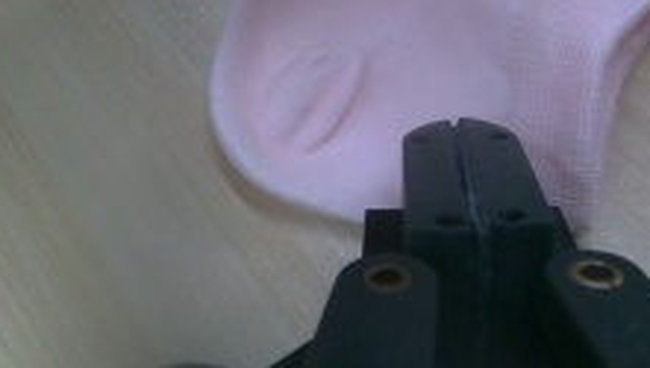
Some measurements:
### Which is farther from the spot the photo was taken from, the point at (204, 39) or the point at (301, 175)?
the point at (204, 39)

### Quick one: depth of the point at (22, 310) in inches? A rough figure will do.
about 5 inches

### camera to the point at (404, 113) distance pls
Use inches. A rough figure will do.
about 5 inches

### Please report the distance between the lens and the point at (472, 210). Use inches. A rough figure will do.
about 3 inches

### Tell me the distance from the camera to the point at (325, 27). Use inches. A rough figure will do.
about 5 inches

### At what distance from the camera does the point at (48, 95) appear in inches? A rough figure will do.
about 6 inches

